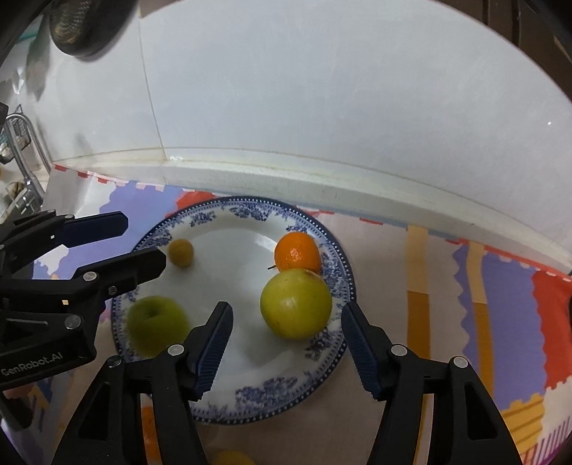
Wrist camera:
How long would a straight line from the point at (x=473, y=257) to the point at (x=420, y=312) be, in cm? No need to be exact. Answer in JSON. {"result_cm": 11}
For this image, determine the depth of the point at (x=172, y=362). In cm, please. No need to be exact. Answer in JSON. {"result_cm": 6}
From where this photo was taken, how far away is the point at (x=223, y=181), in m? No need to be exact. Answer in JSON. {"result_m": 0.25}
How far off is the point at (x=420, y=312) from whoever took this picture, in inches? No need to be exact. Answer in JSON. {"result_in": 7}
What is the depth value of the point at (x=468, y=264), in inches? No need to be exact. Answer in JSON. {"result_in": 8}
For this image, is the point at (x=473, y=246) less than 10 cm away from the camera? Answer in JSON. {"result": false}
